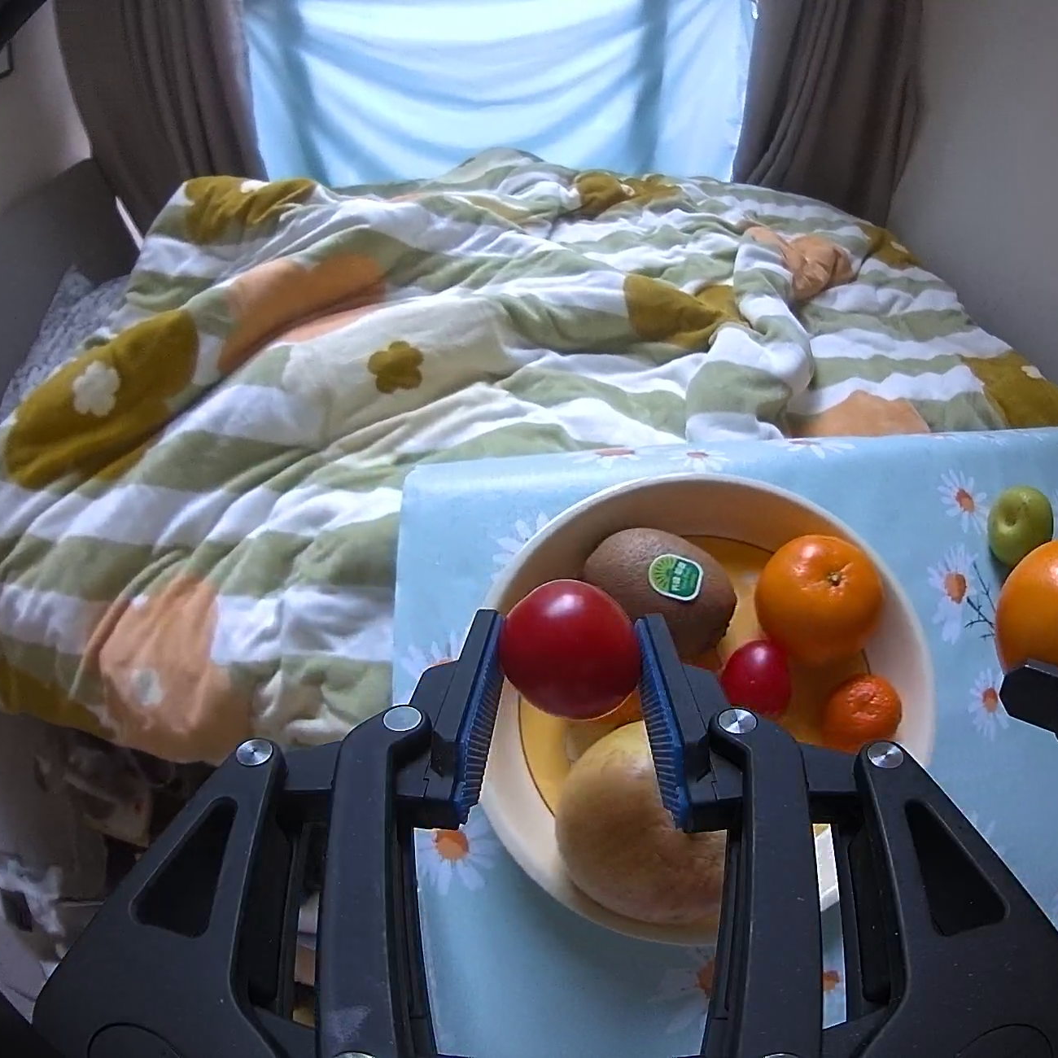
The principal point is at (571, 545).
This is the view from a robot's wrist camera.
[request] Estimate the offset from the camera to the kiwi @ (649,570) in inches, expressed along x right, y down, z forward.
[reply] (1.2, 1.1, 7.5)
